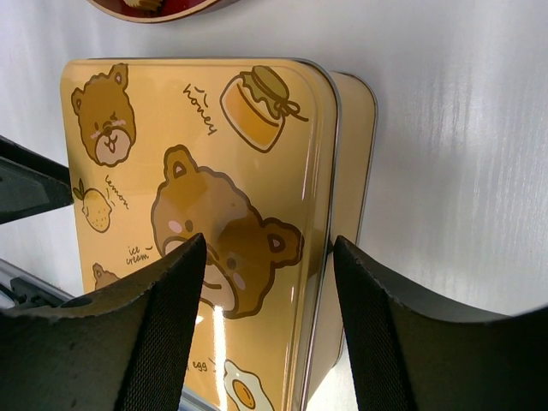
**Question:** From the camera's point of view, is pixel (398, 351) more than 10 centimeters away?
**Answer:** No

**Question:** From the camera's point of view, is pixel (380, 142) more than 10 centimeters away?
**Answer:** Yes

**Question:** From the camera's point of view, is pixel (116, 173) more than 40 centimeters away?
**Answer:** No

